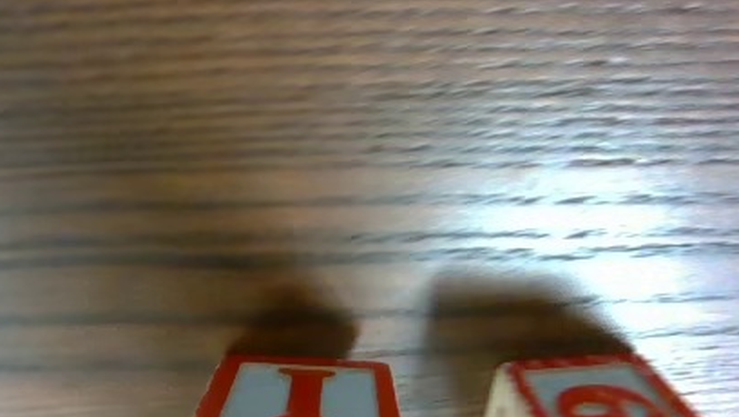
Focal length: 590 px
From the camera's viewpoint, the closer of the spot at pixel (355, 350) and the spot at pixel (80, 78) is the spot at pixel (80, 78).
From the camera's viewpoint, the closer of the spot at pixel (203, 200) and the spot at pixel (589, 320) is the spot at pixel (203, 200).
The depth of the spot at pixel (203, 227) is 89 mm.
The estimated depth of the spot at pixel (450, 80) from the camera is 89 mm.
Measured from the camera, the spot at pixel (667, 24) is 93 mm away.
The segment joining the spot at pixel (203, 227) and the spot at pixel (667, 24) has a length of 74 mm.
